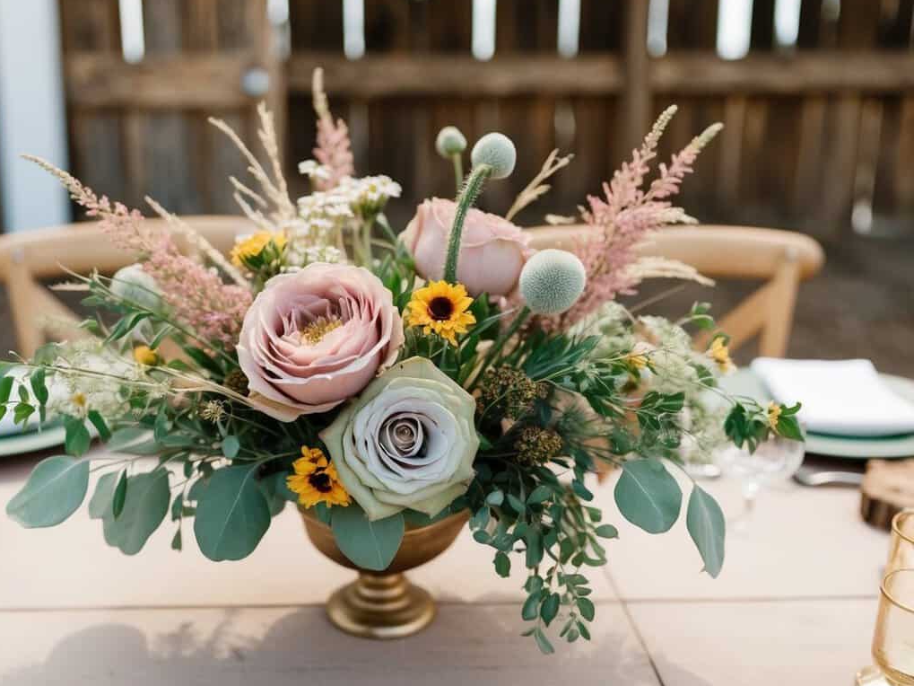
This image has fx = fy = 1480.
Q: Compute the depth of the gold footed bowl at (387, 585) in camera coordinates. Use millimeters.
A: 1002
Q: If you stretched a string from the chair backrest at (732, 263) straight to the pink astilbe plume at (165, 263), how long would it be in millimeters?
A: 976
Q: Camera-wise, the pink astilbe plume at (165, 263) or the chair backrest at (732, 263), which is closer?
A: pink astilbe plume
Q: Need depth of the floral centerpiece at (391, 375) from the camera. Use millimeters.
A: 879
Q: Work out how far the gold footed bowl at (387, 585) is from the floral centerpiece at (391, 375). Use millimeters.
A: 191
